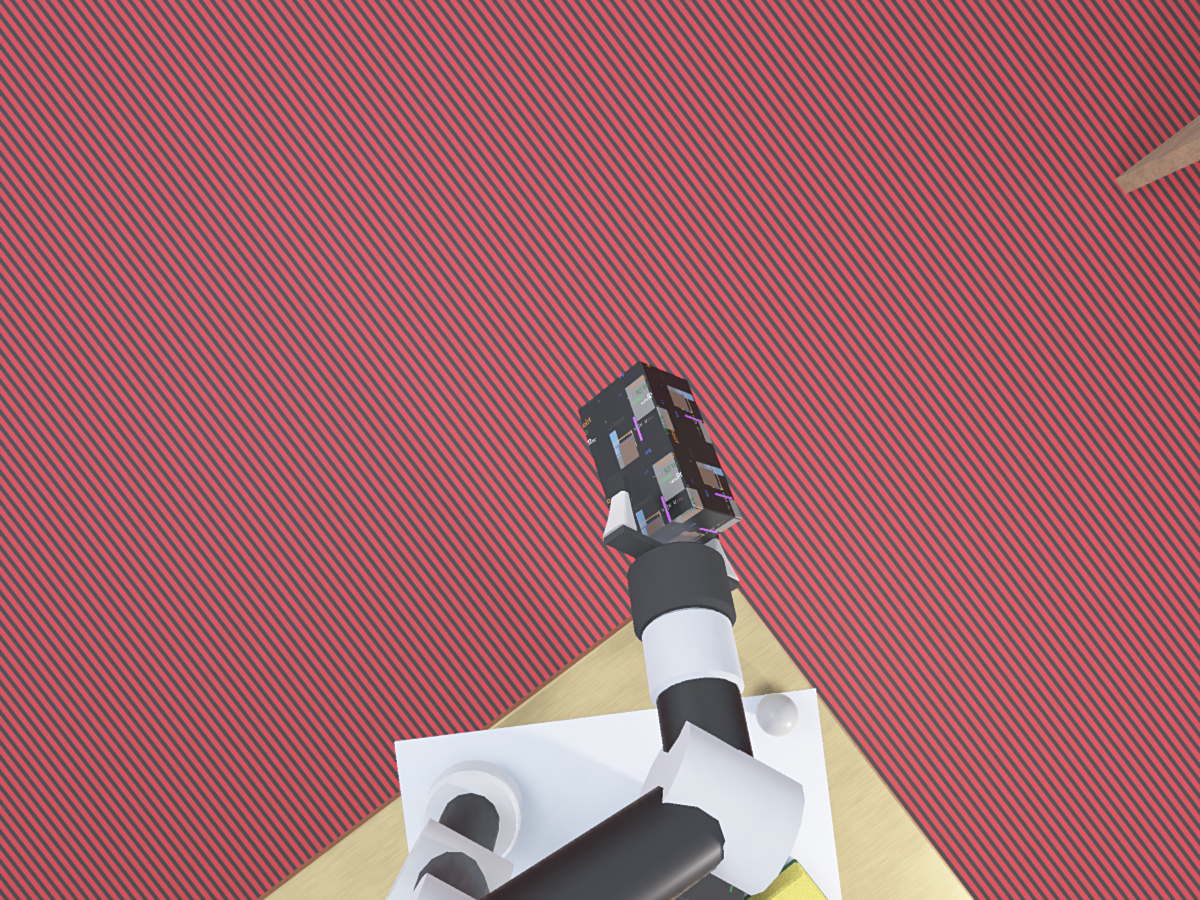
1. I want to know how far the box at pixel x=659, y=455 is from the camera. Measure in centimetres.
69.0 cm.
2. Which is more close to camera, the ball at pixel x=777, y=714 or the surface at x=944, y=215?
The ball at pixel x=777, y=714 sits closer.
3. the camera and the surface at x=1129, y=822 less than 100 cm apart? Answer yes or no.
No.
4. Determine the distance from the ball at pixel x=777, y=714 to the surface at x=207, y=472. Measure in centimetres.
Best guess: 118.1 cm.
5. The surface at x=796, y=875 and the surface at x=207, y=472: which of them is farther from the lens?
The surface at x=207, y=472 is the farther one.
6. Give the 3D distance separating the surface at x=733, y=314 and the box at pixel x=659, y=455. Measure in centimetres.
Somewhere around 99.4 cm.
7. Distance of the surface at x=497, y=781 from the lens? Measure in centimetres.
85.8 cm from the camera.
